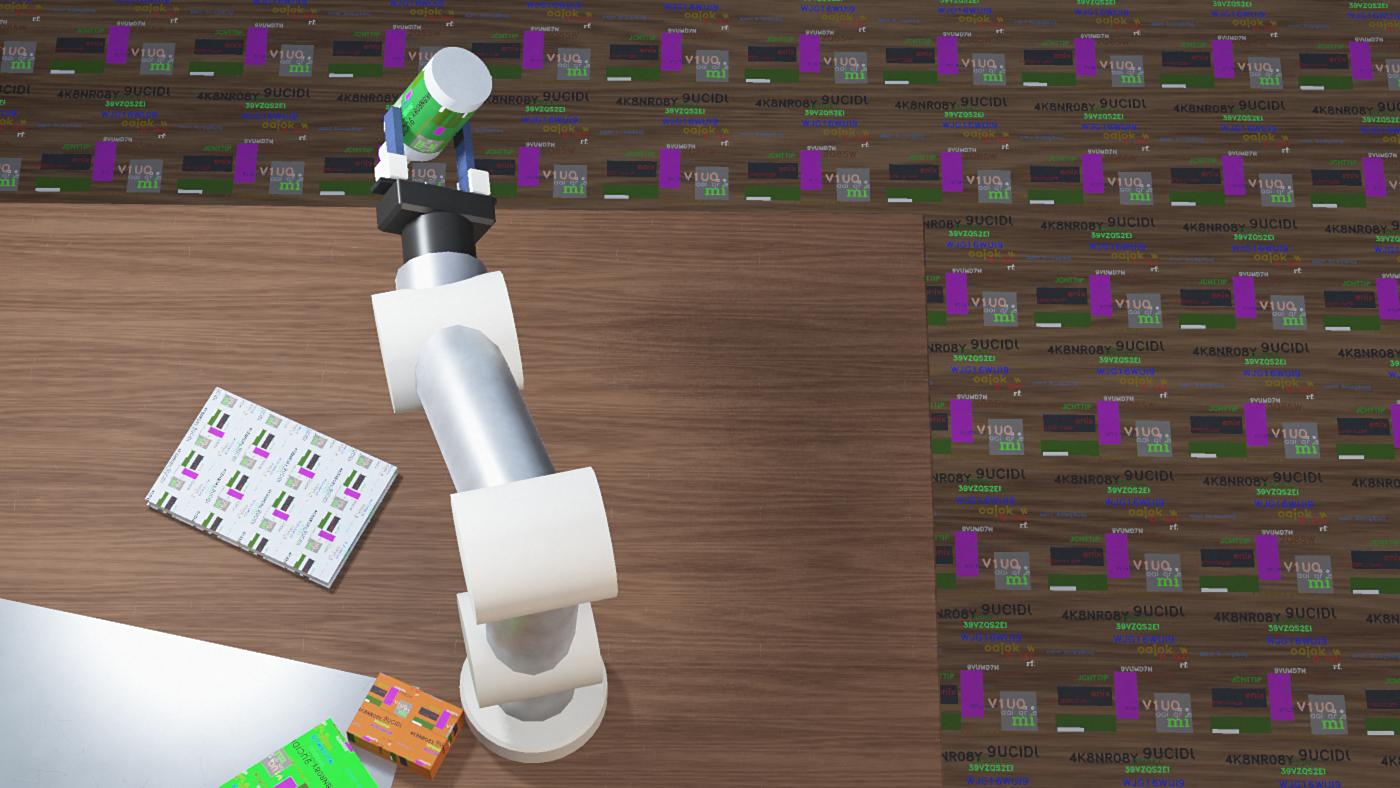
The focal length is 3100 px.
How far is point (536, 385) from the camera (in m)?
3.193
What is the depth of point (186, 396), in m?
3.181
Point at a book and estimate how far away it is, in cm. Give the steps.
Location: (272, 487)
Endpoints: (180, 444), (364, 528)
Apparent span = √((364 − 180)² + (528 − 444)²) = 202 px
Actual span ≈ 21.2 cm
Depth = focal length × actual span ÷ apparent span = 3100 × 21.2 ÷ 202 = 325.3 cm
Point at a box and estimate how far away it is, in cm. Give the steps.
Location: (405, 726)
Endpoints: (361, 705), (450, 746)
Apparent span = √((450 − 361)² + (746 − 705)²) = 98 px
Actual span ≈ 9.6 cm
Depth = focal length × actual span ÷ apparent span = 3100 × 9.6 ÷ 98 = 303.7 cm
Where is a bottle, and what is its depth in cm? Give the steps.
Location: (441, 102)
Endpoints: (404, 143), (477, 57)
Apparent span = √((477 − 404)² + (143 − 57)²) = 113 px
Actual span ≈ 10.7 cm
Depth = focal length × actual span ÷ apparent span = 3100 × 10.7 ÷ 113 = 293.5 cm
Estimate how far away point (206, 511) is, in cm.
310.3
